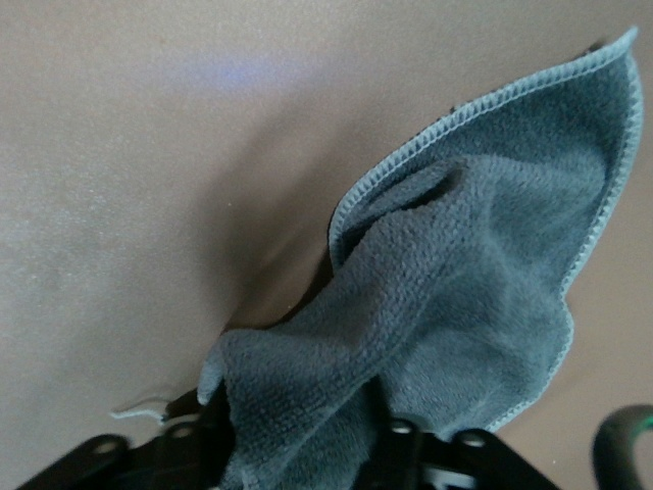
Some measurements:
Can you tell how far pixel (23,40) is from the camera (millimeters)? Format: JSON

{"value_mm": 108}

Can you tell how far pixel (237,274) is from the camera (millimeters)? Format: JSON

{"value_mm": 149}

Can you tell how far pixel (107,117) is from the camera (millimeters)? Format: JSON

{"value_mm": 120}

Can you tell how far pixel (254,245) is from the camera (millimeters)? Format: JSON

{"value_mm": 145}

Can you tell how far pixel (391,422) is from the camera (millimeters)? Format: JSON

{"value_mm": 118}

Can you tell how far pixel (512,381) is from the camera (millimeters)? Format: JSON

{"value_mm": 166}

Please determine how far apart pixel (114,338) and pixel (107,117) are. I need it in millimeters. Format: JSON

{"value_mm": 85}

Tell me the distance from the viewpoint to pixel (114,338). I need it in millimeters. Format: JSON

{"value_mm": 154}

